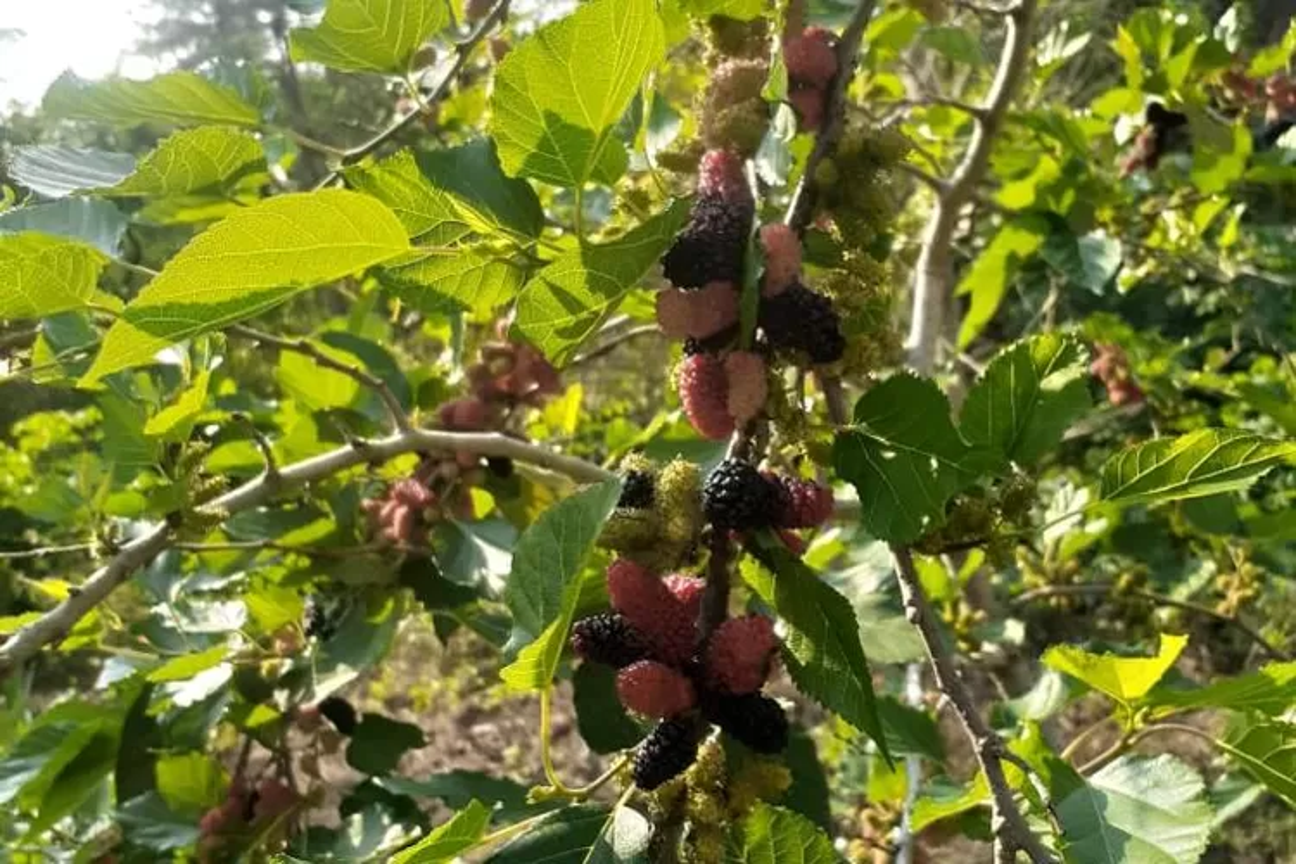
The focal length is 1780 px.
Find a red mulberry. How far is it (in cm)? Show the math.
Position in the image: (654, 690)
Edge pixels: (617, 679), (695, 700)
Apparent span = sqrt((695 - 617)**2 + (700 - 679)**2) = 81 px
Physical span ~ 1.7 cm
Distance from the camera = focal length * physical span / apparent span = 1780 * 1.7 / 81 = 37.4 cm
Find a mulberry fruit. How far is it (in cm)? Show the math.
Position in the image: (804, 324)
Edge pixels: (764, 301), (844, 349)
Apparent span = sqrt((844 - 764)**2 + (349 - 301)**2) = 93 px
Physical span ~ 2.1 cm
Distance from the camera = focal length * physical span / apparent span = 1780 * 2.1 / 93 = 40.2 cm
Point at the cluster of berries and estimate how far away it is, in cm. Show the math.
Position in the image: (681, 669)
Edge pixels: (609, 567), (757, 752)
Apparent span = sqrt((757 - 609)**2 + (752 - 567)**2) = 237 px
Physical span ~ 5.1 cm
Distance from the camera = focal length * physical span / apparent span = 1780 * 5.1 / 237 = 38.3 cm
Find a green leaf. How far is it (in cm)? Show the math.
Position in the image: (253, 268)
Edge pixels: (83, 379), (387, 209)
Apparent span = sqrt((387 - 83)**2 + (379 - 209)**2) = 348 px
Physical span ~ 7.1 cm
Distance from the camera = focal length * physical span / apparent span = 1780 * 7.1 / 348 = 36.3 cm
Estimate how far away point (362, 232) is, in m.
0.373
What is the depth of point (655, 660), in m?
0.385
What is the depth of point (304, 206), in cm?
36.0
